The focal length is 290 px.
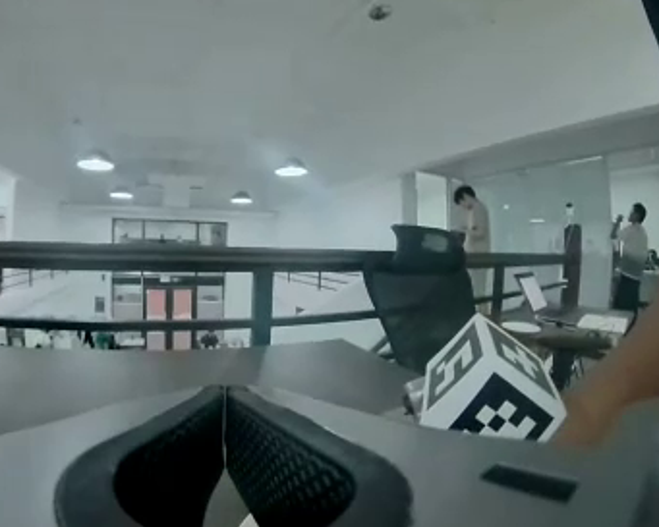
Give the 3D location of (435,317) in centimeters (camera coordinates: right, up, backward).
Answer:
(36.0, -17.9, -102.2)

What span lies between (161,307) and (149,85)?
5989 millimetres

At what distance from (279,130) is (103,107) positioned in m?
3.00

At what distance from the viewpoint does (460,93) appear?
3266 millimetres

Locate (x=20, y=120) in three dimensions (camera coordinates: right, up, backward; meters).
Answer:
(-4.098, 2.049, -2.232)

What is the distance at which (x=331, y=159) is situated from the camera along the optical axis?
5.64m

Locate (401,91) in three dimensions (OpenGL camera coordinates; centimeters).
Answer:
(111.1, 232.1, -384.5)

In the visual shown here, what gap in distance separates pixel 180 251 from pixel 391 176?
4443 millimetres

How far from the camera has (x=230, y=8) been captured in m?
2.27

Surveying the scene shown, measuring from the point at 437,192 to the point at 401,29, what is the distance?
3.03 metres

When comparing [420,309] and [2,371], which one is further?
[420,309]

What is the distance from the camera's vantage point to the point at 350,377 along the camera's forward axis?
0.67m

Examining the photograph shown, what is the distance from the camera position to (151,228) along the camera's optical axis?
606.1 cm

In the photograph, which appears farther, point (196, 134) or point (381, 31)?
point (196, 134)

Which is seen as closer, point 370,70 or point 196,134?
point 370,70

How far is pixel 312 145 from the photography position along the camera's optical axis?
17.634 feet

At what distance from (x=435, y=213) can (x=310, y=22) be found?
381.8 cm

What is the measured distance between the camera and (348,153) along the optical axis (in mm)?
5353

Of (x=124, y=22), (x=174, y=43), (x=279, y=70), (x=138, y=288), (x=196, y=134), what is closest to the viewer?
(x=124, y=22)

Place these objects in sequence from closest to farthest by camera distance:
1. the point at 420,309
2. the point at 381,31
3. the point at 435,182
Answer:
the point at 420,309
the point at 381,31
the point at 435,182

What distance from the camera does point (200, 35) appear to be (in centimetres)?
250.1

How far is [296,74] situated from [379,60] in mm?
1083

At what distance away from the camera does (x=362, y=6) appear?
2524 mm
